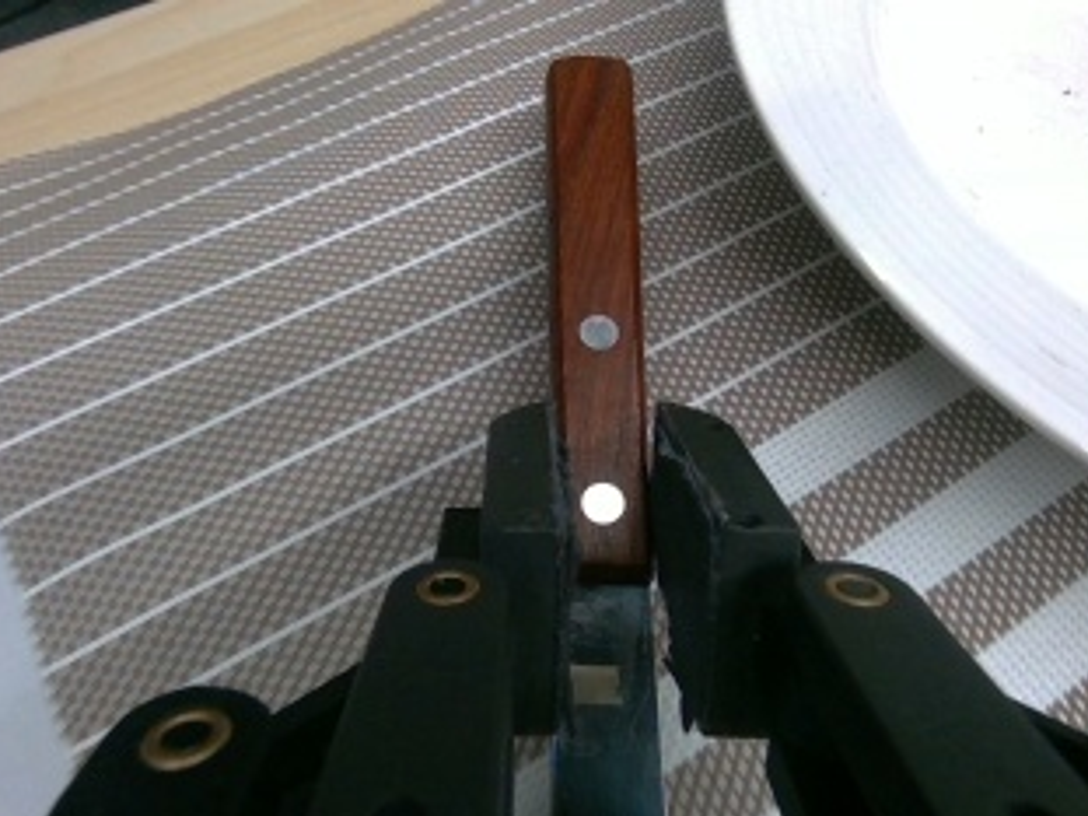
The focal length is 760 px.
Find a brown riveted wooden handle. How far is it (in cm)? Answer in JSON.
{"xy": [592, 124], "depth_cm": 11.4}
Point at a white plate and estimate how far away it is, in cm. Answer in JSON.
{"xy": [1030, 141], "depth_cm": 15.0}
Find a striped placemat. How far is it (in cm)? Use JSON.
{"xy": [243, 278], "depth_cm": 14.1}
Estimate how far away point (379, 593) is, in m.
0.118
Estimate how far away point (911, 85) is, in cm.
14.9
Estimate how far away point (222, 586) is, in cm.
11.8
